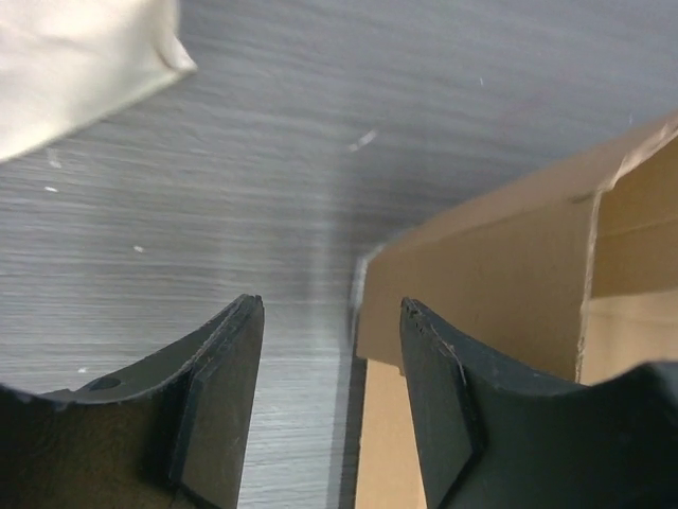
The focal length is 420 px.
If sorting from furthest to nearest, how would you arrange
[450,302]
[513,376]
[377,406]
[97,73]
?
[377,406] → [97,73] → [450,302] → [513,376]

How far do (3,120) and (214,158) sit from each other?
0.10 metres

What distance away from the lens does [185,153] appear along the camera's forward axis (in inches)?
9.90

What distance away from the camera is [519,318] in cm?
13.9

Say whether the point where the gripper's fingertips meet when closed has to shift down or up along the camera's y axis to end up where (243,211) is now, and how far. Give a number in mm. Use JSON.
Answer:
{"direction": "up", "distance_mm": 46}

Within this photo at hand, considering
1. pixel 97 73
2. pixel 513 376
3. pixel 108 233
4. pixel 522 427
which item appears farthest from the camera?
pixel 108 233

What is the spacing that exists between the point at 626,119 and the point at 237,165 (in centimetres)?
33.8

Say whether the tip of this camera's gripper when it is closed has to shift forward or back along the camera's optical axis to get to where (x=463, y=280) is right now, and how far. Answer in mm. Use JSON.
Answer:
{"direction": "forward", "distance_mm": 21}

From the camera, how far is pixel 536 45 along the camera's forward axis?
33.7cm

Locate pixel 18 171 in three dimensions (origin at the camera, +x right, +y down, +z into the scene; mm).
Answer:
(-176, -47, 225)

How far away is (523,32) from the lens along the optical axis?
334 mm

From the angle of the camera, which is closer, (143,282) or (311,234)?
(143,282)

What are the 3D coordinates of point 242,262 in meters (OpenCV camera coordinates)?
(-0.061, 0.003, 0.258)

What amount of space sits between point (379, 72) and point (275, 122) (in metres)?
0.09

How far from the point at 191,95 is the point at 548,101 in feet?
0.90

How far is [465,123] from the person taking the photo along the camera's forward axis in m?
0.31

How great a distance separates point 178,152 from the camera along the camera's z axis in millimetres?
250

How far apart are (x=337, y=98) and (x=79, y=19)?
0.15m

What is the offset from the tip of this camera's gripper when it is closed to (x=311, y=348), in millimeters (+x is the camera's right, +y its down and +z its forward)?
(-15, 40, 118)

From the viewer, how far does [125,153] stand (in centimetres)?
24.1

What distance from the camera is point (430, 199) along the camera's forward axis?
29.9 cm

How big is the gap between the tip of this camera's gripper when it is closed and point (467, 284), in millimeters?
58

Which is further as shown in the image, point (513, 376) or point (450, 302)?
point (450, 302)

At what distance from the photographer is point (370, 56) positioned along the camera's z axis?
292 mm

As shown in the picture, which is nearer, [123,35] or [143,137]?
[123,35]

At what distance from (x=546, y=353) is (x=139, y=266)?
0.21 meters

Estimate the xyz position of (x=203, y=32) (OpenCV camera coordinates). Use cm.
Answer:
(-8.5, -14.1, 25.9)
